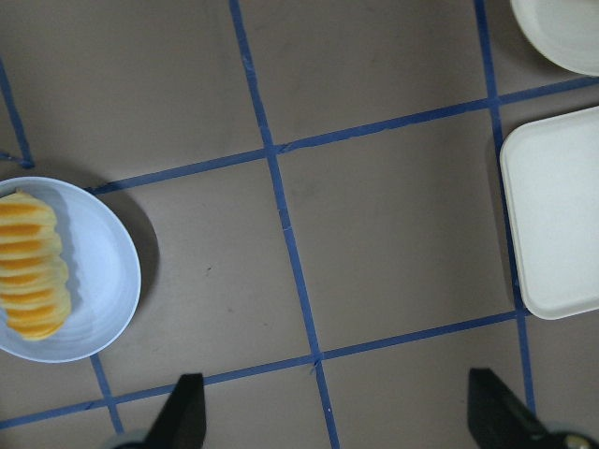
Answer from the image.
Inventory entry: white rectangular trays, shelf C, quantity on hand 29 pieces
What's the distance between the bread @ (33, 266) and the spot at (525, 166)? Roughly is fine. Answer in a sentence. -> That's roughly 20 inches.
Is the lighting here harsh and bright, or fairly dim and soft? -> Fairly dim and soft
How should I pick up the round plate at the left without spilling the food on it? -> Grip it by the clear part of its rim and keep it level as you lift.
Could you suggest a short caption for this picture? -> Plates on a blue-lined grid
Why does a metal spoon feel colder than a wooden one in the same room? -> Metal conducts heat away from your hand faster than wood does.
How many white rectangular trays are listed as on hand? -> 29 pieces
